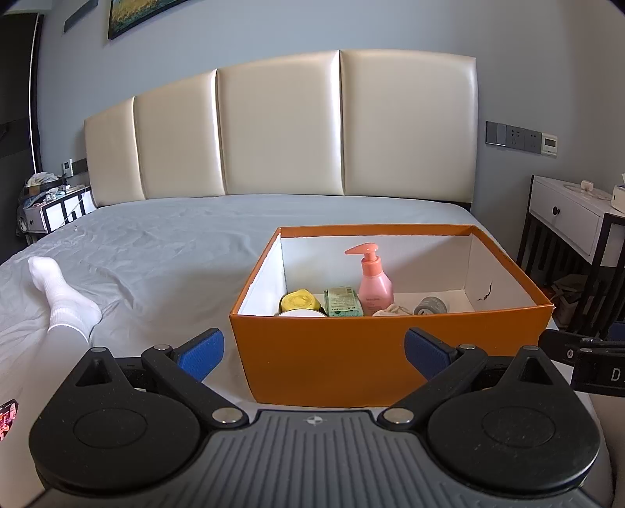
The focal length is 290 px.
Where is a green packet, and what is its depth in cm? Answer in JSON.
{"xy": [343, 301], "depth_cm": 39.0}
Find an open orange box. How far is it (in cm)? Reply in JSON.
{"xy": [351, 351], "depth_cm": 23.1}
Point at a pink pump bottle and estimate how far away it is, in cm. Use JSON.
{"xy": [374, 282], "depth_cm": 37.9}
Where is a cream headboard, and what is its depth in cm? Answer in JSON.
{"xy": [281, 125], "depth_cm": 94.9}
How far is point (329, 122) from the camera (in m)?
0.910
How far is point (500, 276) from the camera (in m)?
0.309
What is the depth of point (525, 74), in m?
0.704
